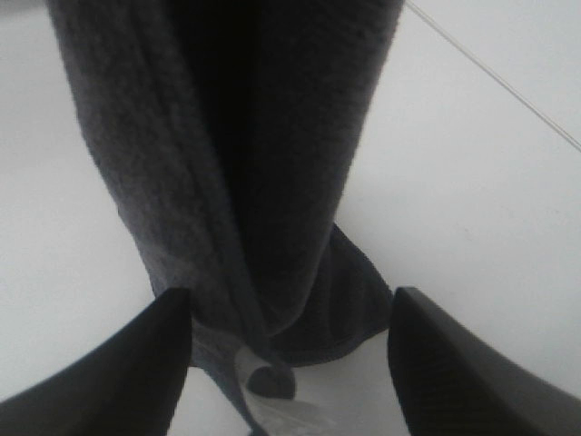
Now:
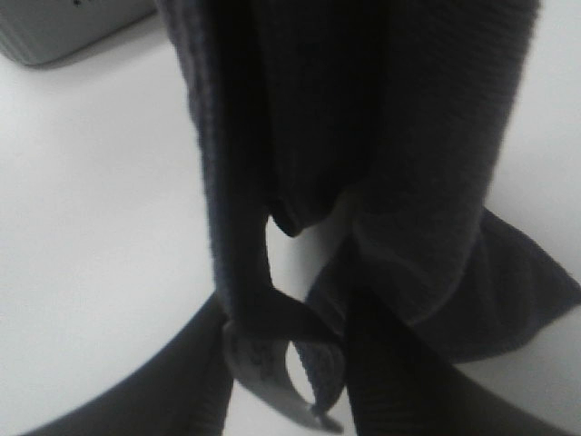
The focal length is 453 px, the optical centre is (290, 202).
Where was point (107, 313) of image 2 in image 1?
out of view
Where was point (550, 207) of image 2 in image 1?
[396, 248]
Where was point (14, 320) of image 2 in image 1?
out of view
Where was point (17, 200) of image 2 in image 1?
out of view
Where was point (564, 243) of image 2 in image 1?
[401, 281]
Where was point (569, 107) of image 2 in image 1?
[426, 162]
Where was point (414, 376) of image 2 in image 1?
on the gripper
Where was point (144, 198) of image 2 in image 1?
[10, 190]
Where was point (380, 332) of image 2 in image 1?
on the gripper
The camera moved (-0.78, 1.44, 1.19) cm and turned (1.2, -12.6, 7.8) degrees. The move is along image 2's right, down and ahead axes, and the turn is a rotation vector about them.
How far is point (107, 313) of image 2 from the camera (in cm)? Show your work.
In image 1: out of view, so can't triangulate
Depth ≈ 18.9 cm
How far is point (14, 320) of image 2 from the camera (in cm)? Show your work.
In image 1: out of view, so can't triangulate
Depth ≈ 19.2 cm
